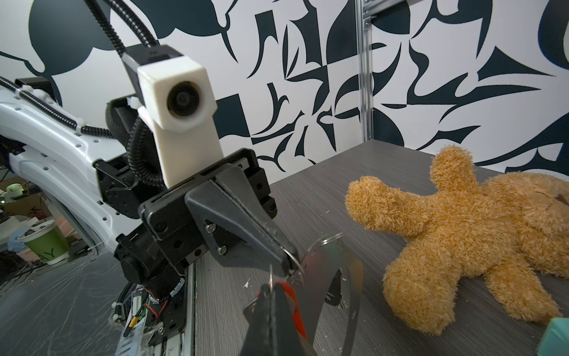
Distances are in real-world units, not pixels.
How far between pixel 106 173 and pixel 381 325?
40.0 centimetres

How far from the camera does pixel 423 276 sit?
0.730 ft

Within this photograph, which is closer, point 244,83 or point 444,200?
point 444,200

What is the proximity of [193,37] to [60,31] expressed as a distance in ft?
0.972

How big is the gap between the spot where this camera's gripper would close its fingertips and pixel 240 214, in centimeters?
4.8

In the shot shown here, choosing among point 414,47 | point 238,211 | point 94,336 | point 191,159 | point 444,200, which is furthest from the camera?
point 414,47

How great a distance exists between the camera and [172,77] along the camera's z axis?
0.107m

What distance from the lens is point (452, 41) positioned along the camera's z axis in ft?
1.616

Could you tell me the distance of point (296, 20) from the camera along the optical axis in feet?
2.051

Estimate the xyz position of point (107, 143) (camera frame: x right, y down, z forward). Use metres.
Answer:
(-0.223, -0.046, 0.271)

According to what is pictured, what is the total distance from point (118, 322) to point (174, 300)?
11.0cm

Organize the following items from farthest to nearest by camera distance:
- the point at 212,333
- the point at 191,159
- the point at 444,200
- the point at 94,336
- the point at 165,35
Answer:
the point at 165,35 > the point at 94,336 > the point at 212,333 > the point at 444,200 > the point at 191,159

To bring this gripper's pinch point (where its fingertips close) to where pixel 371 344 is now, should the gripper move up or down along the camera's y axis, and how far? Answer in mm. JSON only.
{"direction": "down", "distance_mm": 148}

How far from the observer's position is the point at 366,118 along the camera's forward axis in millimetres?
800

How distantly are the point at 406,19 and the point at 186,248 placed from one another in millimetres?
775

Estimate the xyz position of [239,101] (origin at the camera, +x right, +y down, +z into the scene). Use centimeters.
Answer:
(-10.5, -23.7, 64.7)

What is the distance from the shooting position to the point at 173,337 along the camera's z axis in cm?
33.2

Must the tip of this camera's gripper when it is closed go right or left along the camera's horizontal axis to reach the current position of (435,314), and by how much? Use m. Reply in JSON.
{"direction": "right", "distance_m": 0.172}

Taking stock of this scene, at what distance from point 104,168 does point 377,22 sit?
826 mm

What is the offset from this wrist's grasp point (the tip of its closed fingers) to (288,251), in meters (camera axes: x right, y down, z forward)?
(0.010, -0.014, 0.014)

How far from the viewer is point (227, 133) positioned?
667 mm

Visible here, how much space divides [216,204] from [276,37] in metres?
0.655

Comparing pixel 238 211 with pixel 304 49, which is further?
pixel 304 49

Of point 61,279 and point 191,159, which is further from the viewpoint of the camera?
point 61,279

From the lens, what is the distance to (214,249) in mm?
152

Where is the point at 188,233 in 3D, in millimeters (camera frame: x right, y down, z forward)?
(-65, 40, 156)

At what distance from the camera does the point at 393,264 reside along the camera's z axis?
10.20 inches
